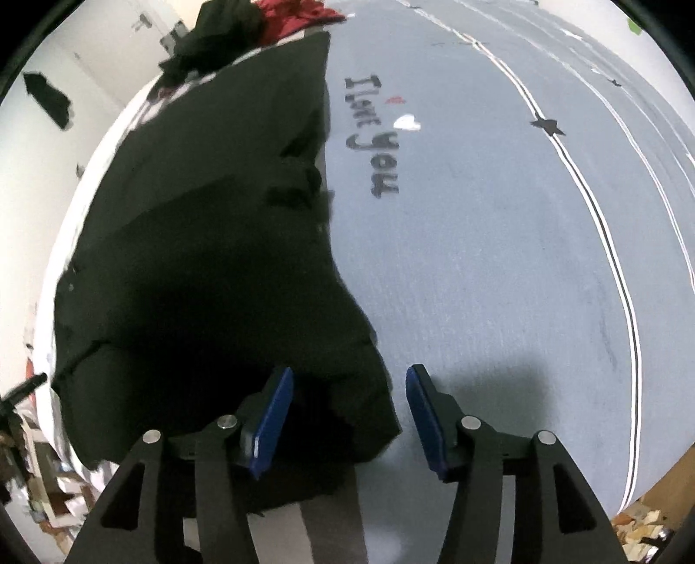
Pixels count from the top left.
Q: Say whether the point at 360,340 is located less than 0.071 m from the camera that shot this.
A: No
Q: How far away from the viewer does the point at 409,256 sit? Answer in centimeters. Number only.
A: 17.2
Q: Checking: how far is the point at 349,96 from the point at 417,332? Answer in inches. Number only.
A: 9.7
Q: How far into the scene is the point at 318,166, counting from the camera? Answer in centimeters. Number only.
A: 20.6
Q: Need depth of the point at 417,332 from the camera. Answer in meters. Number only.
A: 0.159
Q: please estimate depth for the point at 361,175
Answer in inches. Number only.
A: 7.7
